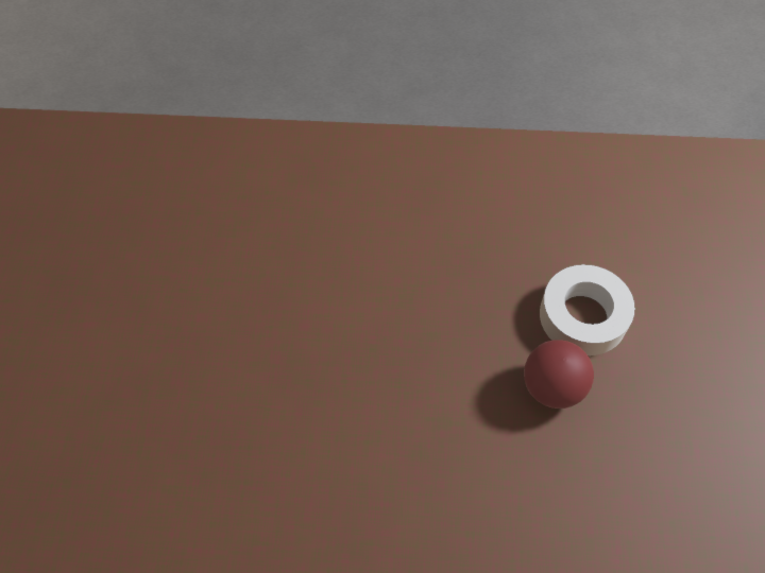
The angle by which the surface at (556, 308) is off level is 0 deg.
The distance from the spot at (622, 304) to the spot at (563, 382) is 82 mm.
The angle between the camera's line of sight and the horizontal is 59 deg.
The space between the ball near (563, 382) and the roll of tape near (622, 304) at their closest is 8 mm.
